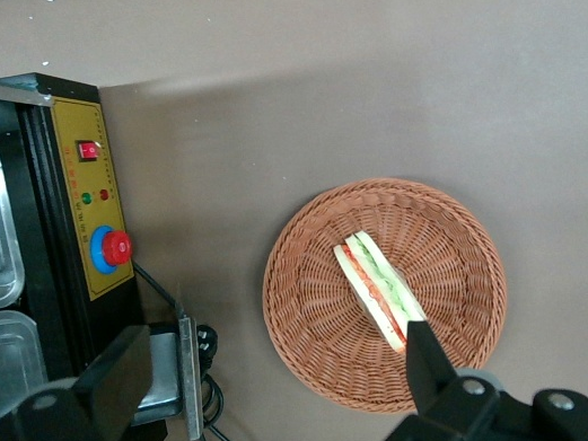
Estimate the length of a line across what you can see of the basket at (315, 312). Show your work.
True size ≈ 29.1 cm
Edge pixels: (281, 357), (482, 226)
Size in pixels = √((482 − 281)² + (357 − 226)²) = 240 px
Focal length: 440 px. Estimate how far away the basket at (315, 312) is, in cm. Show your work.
Depth = focal length × true size ÷ size in pixels = 440 × 29.1 ÷ 240 = 53.4 cm
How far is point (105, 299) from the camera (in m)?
0.511
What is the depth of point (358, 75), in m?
0.561
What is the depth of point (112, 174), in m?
0.563
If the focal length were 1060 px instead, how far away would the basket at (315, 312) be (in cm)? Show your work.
Depth = focal length × true size ÷ size in pixels = 1060 × 29.1 ÷ 240 = 128.5 cm
